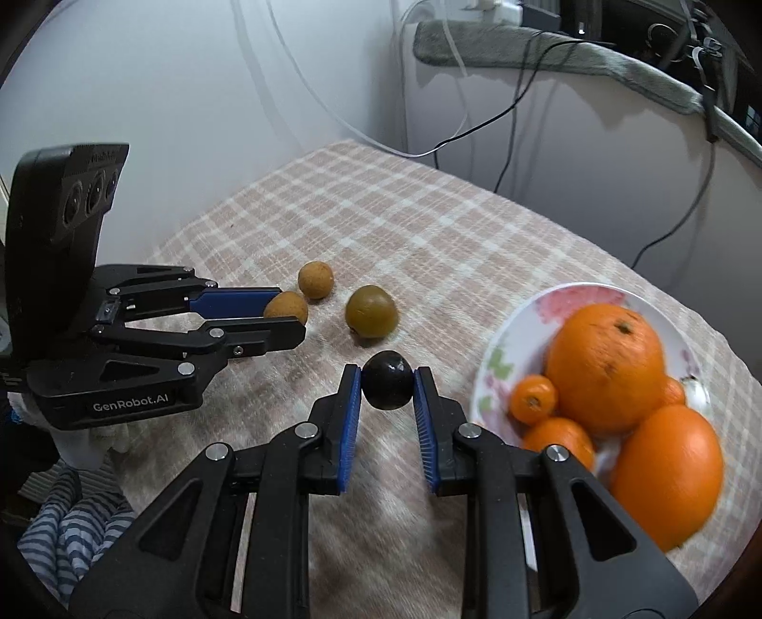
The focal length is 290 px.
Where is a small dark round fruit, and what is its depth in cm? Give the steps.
Pixel: (387, 380)
Endpoints: (387, 350), (387, 410)
Size in pixels = 410 - 350 = 60 px
True size ≈ 2.5 cm
Depth = focal length * true size / size in pixels = 290 * 2.5 / 60 = 12.1 cm
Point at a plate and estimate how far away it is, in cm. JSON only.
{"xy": [591, 293], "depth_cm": 15.7}
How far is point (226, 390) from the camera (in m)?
0.170
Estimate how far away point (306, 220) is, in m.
0.280
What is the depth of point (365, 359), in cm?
18.1
